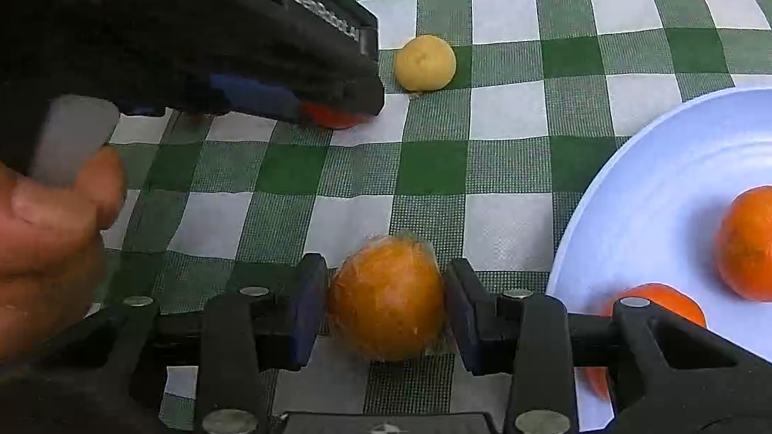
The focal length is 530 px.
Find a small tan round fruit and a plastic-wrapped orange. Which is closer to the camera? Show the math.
Small tan round fruit: at (425, 61), depth ≈ 23.4 cm
Plastic-wrapped orange: at (385, 295), depth ≈ 12.5 cm
Comparison: 12.5 < 23.4
Closer to the camera: plastic-wrapped orange
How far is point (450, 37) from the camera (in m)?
0.256
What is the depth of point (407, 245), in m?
0.138
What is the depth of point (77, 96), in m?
0.109
